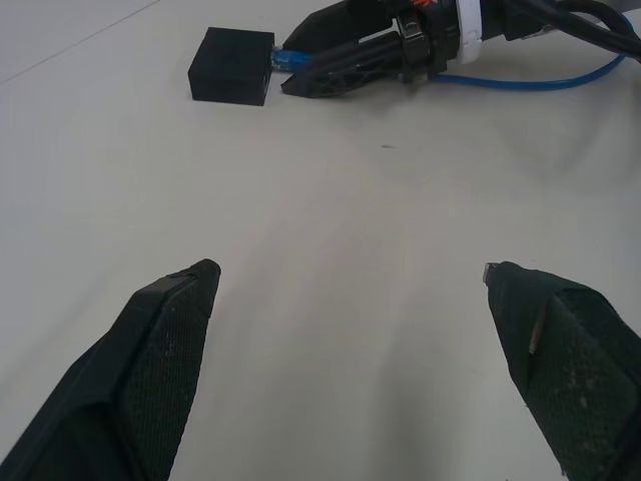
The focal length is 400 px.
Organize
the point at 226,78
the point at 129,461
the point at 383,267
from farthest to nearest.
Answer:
the point at 226,78
the point at 383,267
the point at 129,461

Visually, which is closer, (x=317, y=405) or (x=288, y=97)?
(x=317, y=405)

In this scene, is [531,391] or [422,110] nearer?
[531,391]

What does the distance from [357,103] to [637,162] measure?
0.554 ft

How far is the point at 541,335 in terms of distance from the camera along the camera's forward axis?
7.5cm

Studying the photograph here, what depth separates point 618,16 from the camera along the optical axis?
200mm

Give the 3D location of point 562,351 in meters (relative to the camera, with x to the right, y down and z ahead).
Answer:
(0.043, 0.019, 0.069)

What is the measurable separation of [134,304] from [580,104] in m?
0.293

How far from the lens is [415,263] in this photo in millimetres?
177

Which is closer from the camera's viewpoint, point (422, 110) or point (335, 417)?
point (335, 417)

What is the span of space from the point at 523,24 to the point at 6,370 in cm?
28.8

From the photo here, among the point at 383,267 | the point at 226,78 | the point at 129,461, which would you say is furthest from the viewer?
the point at 226,78

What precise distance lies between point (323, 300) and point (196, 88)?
0.497ft

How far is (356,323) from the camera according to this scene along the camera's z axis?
16.0 centimetres

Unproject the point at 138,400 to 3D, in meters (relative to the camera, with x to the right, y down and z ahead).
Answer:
(-0.028, 0.025, 0.061)

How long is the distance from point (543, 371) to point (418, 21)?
0.201 metres

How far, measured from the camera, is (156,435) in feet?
0.218

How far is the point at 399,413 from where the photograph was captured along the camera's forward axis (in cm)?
14.1

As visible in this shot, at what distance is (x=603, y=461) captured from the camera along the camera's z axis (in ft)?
0.199

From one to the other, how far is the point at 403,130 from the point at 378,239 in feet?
0.270

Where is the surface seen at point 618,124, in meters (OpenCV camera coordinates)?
(0.189, -0.074, 0.247)

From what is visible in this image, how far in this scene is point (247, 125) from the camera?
0.746 ft

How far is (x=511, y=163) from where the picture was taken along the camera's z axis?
221mm
